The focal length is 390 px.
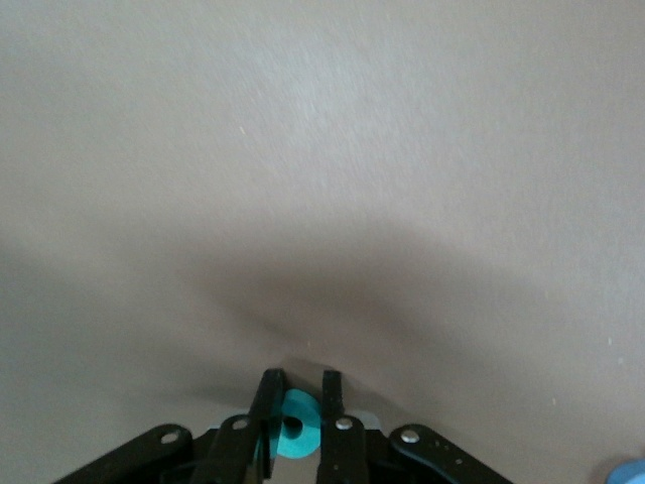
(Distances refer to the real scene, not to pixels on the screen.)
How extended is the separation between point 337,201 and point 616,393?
136mm

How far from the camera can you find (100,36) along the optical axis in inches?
5.68

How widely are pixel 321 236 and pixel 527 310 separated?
3.37 inches

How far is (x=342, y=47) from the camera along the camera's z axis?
0.14 metres

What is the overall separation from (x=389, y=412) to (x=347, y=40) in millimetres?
146

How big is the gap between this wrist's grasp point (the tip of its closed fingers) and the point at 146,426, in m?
0.07

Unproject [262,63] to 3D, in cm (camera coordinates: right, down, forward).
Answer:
(-2.3, -6.8, 14.3)

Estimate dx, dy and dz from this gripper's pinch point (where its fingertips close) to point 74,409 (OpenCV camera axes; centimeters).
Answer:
(-9.7, 0.7, 0.1)

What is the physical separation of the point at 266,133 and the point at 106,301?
9.4 cm

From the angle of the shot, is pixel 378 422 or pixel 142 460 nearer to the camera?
pixel 142 460

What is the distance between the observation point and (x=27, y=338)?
161 millimetres

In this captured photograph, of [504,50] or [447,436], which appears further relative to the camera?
[447,436]

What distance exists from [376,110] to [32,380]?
0.589ft

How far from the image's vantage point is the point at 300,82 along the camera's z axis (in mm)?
144

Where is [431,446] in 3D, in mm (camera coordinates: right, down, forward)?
(29, 54, 105)

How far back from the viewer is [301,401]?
15.2 centimetres

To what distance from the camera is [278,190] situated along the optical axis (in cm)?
14.9

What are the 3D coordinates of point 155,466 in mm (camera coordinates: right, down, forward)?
(-44, 57, 100)

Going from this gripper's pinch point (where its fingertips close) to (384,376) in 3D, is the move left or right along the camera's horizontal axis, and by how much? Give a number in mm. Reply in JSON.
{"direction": "right", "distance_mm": 34}

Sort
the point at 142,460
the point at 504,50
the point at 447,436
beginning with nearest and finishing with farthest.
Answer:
the point at 142,460 < the point at 504,50 < the point at 447,436

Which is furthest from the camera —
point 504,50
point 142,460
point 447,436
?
point 447,436

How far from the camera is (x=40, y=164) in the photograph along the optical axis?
0.496 ft

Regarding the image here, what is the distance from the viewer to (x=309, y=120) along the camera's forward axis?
0.478ft

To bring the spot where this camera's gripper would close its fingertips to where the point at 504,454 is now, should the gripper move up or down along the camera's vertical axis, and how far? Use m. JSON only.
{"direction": "down", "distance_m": 0.024}

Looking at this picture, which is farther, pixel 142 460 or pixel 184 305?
pixel 184 305

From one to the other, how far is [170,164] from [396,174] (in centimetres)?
8.6

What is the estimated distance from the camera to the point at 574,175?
0.475ft
